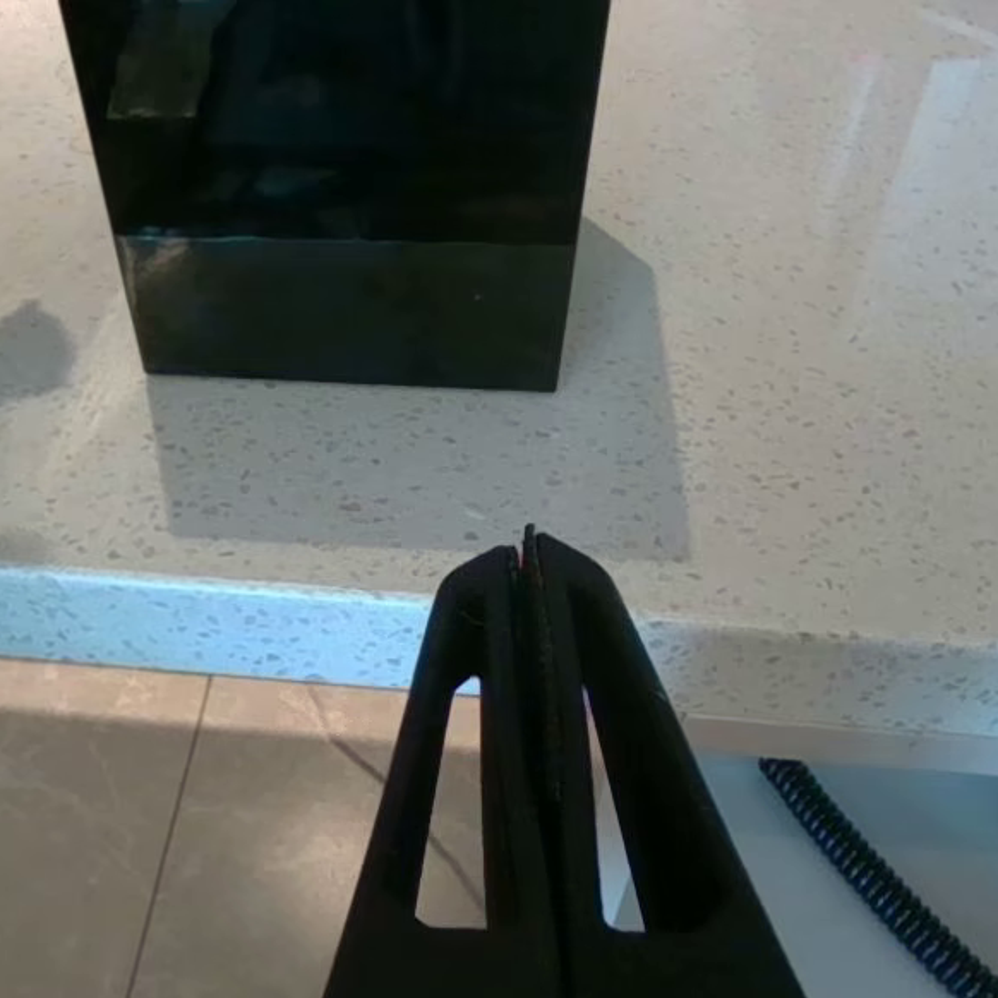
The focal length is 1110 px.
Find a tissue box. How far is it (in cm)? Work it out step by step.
Position in the image: (345, 189)
Edges: (103, 196), (583, 196)
Apparent size = 583 - 103 = 480 px
Real size ≈ 12.4 cm
Depth = focal length × real size / apparent size = 1110 × 12.4 / 480 = 28.7 cm
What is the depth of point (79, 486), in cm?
31.8
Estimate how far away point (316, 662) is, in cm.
31.0
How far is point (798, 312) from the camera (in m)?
0.378
